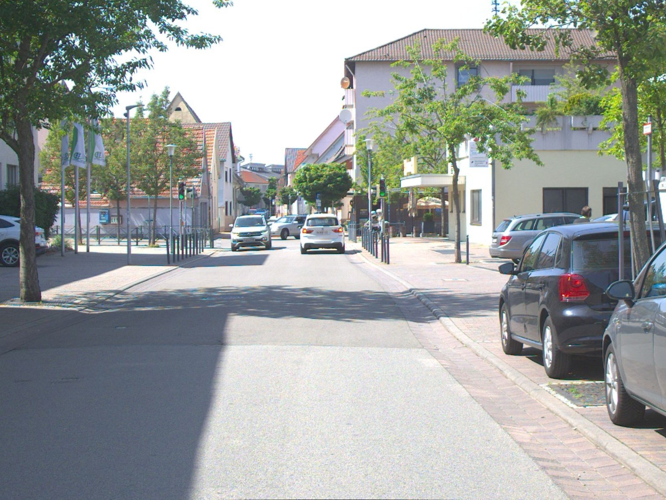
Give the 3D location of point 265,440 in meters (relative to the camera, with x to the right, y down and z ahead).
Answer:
(-0.49, 1.37, 10.32)

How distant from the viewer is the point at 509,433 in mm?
10723

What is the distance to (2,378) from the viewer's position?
1502cm

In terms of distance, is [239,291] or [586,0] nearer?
[586,0]

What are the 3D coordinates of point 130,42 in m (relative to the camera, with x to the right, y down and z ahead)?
(-3.57, -3.63, 25.12)

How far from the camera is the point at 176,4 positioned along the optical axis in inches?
1033

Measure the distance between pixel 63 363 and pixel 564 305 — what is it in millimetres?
5954

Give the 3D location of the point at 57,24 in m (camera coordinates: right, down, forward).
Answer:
(-4.67, -3.80, 24.19)

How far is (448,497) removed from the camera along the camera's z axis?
329 inches

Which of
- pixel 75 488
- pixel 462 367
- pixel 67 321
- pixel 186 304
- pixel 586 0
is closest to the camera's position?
pixel 75 488

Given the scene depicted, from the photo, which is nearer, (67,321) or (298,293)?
(67,321)

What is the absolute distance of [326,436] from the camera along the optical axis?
414 inches

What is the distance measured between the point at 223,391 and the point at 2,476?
3.87 metres

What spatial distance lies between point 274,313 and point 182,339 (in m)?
4.06

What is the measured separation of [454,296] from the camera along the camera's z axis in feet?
82.9

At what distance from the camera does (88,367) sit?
15655 millimetres

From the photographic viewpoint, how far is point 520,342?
626 inches

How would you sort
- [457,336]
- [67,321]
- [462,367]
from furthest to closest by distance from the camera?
[67,321], [457,336], [462,367]

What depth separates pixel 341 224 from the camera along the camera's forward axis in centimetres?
5696

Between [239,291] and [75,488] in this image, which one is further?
[239,291]

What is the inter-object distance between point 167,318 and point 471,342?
5737 mm

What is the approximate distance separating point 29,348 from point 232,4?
11661 mm

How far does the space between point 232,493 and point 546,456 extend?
240 centimetres
